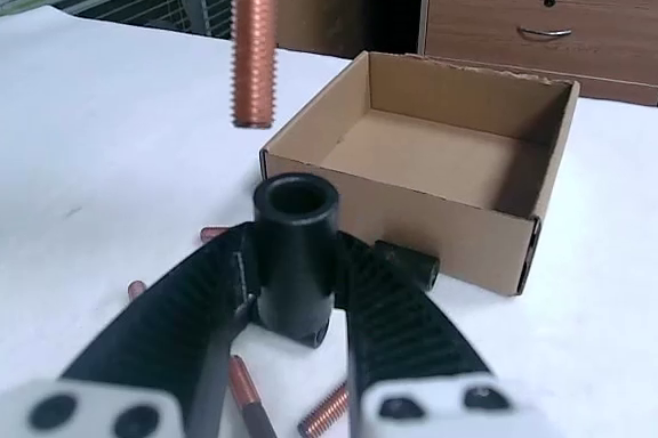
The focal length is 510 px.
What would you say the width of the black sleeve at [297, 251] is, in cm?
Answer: 2.0cm wide.
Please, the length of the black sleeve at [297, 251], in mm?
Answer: I make the black sleeve at [297, 251] about 45mm.
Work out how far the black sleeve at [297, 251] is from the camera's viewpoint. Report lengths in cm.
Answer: The depth is 12.1cm.
